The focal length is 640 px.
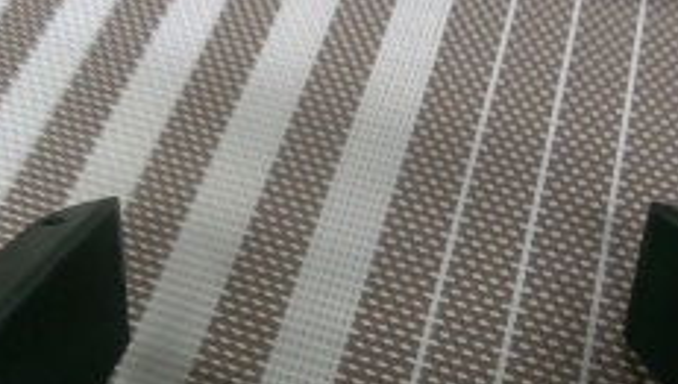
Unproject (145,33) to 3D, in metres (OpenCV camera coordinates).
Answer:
(-0.040, -0.033, 0.130)

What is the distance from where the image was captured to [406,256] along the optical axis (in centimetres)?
11.0

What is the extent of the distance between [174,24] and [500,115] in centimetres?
6.8

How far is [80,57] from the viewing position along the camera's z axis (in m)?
0.128

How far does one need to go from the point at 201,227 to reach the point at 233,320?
18mm

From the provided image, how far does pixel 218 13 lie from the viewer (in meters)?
0.132

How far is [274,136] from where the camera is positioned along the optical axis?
12.0 cm

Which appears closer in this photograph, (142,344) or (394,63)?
(142,344)

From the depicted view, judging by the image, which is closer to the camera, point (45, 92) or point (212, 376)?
point (212, 376)

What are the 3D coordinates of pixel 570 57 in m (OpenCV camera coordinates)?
(0.046, -0.027, 0.128)

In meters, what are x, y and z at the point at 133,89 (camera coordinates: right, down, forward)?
(-0.041, -0.020, 0.124)

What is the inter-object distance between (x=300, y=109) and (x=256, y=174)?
1.6cm

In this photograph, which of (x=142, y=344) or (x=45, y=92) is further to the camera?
(x=45, y=92)

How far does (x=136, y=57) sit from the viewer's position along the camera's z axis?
128mm

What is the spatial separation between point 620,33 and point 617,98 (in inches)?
0.61

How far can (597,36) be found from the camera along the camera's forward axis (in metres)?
0.130

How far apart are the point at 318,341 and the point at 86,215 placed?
0.043m

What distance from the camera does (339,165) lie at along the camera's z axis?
0.117 m

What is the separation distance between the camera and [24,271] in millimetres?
68

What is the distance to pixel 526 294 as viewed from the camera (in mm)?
107

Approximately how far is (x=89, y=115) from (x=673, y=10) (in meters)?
0.119
